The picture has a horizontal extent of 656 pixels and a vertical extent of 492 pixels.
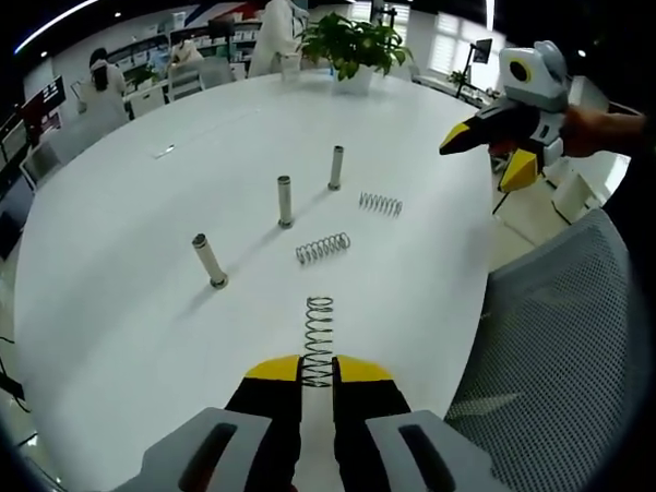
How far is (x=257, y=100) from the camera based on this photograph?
589 millimetres

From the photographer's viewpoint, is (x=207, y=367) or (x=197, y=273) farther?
(x=197, y=273)

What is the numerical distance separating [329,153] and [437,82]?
3.37m

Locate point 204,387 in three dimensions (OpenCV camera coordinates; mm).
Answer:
(-92, 106, 131)

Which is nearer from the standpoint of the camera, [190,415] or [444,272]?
[190,415]

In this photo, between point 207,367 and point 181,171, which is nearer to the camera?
point 207,367

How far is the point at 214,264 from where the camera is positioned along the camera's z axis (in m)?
0.17

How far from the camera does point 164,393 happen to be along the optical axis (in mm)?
119

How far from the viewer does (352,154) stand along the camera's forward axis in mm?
366

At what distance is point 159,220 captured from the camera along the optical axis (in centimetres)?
23.4

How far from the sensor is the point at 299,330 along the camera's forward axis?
6.78 inches

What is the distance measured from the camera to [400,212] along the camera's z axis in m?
0.28

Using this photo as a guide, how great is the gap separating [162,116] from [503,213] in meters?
2.59

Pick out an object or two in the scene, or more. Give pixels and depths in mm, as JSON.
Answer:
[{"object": "spring", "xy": [319, 335], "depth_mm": 171}]

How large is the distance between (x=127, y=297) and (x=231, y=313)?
12.4 centimetres

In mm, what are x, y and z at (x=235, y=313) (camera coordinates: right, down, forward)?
(-76, 56, 174)

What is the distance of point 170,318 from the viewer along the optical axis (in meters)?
0.16

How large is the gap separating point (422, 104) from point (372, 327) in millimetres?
984
